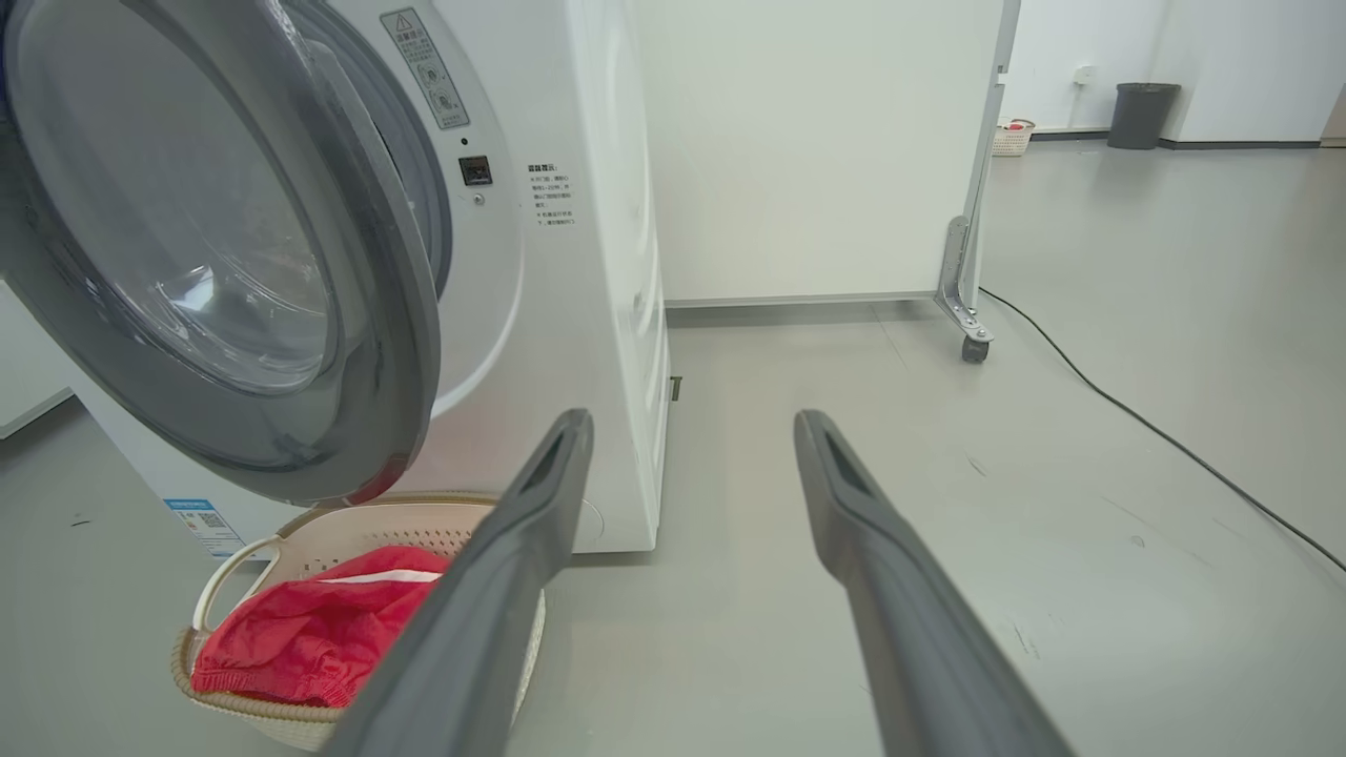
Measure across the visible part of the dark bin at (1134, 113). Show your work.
Actual size ≈ 22.5 cm
Opposite edges: (1114, 110), (1165, 119)
Apparent size = √((1165 − 1114)² + (119 − 110)²) = 52 px
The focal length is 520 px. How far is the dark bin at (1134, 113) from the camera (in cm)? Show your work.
Distance from the camera = focal length × actual size / apparent size = 520 × 22.5 / 52 = 225.0 cm
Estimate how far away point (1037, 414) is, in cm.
80.2
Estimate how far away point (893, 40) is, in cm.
80.1
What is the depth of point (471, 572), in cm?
6.9
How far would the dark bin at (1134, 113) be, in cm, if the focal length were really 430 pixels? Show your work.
Distance from the camera = focal length × actual size / apparent size = 430 × 22.5 / 52 = 186.1 cm
